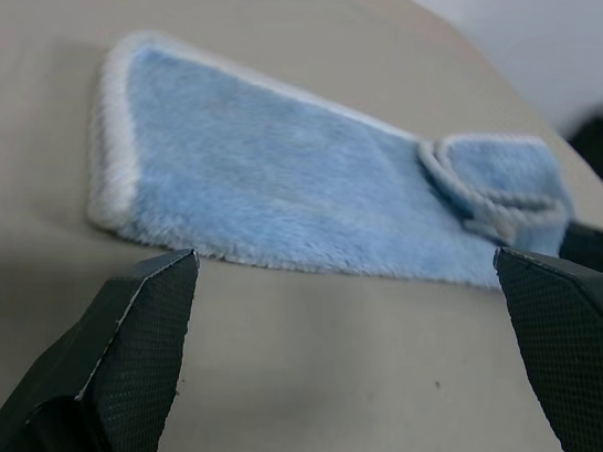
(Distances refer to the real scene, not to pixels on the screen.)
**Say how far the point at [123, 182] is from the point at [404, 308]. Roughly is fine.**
Approximately 11 cm.

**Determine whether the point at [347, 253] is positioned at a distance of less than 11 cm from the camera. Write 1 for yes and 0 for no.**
0

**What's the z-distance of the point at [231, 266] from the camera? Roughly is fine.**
Approximately 14 cm.

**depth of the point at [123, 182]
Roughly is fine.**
Approximately 13 cm.

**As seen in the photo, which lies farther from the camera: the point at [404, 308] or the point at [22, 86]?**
The point at [404, 308].

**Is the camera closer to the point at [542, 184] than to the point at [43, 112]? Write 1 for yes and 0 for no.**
0

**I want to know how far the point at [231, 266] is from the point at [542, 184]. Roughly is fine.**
Approximately 21 cm.

